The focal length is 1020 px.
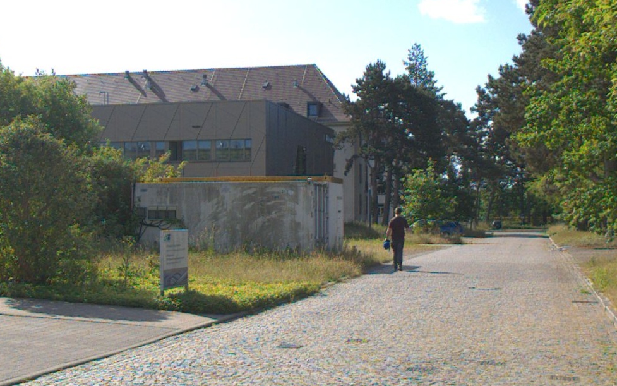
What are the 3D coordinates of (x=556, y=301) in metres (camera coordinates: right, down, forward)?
(4.72, 1.97, 19.76)

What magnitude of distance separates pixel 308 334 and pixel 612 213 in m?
23.7

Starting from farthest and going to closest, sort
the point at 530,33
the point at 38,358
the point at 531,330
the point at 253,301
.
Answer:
1. the point at 530,33
2. the point at 253,301
3. the point at 531,330
4. the point at 38,358

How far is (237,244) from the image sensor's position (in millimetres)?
32172

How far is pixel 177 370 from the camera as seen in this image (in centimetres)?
997

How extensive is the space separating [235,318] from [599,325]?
217 inches

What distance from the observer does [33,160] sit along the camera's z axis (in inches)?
738

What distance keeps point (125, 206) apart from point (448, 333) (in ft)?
67.7

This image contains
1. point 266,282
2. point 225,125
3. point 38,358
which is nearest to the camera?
point 38,358

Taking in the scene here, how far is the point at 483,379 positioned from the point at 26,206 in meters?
11.4

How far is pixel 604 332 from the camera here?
14.6 metres

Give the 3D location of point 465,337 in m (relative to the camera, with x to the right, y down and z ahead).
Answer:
(2.04, 1.80, 13.44)

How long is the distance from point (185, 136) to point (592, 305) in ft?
206

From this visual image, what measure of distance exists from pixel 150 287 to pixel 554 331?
7.45 metres

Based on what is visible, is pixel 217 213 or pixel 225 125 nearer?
pixel 217 213

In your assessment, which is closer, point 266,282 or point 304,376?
point 304,376

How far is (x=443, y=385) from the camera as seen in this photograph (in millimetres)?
9346

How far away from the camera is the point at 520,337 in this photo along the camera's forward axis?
13.7 metres

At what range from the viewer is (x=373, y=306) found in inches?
712

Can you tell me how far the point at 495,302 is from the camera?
62.8 feet

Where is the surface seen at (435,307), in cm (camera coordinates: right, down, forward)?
(220, 190, 1786)

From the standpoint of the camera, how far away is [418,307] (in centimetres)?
1776
